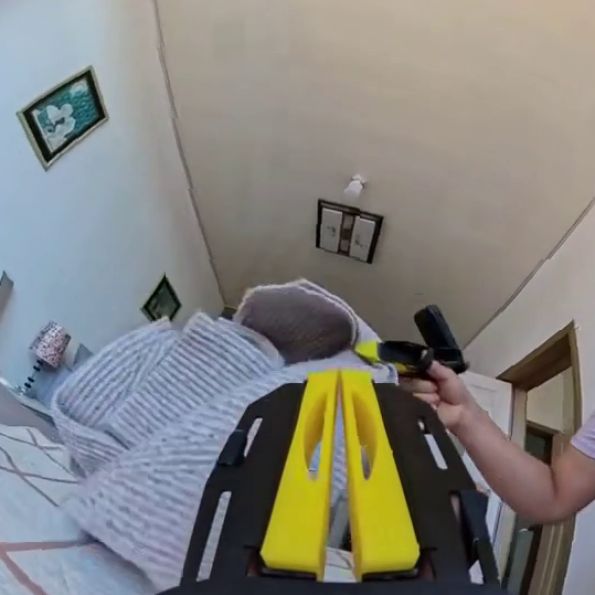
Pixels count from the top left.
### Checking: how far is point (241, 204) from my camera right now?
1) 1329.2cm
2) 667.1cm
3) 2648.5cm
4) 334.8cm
4)

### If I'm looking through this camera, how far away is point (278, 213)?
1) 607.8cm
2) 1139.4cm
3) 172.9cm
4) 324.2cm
4)

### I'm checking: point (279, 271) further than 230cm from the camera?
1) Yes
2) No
1)

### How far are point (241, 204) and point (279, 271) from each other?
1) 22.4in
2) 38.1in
2)

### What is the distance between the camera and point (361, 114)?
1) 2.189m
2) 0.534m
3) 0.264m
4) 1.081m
1)

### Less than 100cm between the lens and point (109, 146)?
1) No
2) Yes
1)

